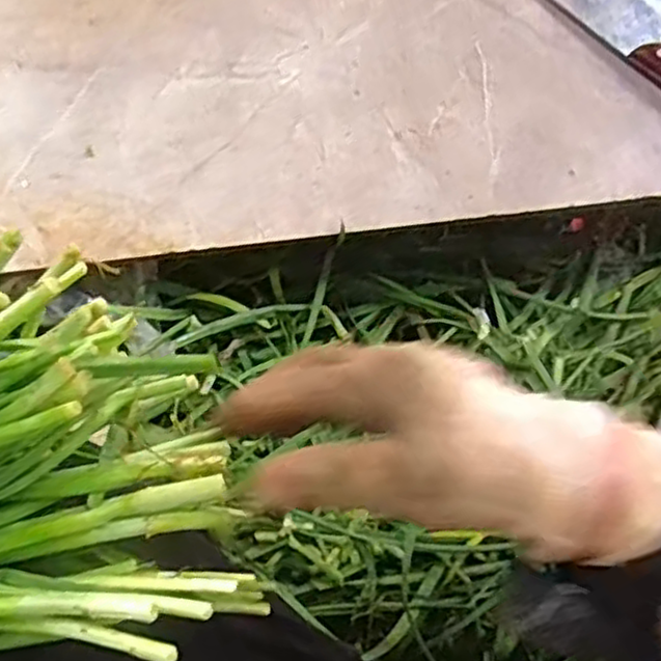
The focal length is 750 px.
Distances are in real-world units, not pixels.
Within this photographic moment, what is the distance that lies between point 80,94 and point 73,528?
1.358ft

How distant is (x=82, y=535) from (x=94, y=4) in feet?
1.608

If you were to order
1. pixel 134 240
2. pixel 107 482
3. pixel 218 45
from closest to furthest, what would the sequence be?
pixel 107 482, pixel 134 240, pixel 218 45

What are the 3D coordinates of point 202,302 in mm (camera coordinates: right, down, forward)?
(-102, -22, 593)

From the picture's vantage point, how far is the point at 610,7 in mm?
619

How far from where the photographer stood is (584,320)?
2.012ft

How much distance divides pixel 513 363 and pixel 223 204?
0.249m

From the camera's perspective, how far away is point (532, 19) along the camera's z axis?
0.611m

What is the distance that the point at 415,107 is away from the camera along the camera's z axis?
0.584m

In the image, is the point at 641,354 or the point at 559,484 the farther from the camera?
the point at 641,354

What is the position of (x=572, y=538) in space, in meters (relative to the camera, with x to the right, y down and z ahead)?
(0.084, 0.073, 0.261)

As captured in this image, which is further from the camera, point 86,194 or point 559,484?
point 86,194

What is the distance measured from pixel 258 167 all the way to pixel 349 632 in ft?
1.134

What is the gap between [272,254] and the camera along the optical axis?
0.590 metres

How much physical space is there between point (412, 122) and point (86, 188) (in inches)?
9.84

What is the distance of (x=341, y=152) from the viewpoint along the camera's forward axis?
0.572 meters

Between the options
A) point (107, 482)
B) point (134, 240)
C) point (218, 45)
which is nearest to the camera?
point (107, 482)

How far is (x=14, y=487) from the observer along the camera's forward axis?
27.7 cm

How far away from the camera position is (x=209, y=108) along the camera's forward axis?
586 mm

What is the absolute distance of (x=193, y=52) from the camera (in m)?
0.603

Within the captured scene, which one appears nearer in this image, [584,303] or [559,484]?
[559,484]

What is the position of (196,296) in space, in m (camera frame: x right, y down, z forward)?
(-0.106, -0.026, 0.586)

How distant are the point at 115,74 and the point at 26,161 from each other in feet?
0.323
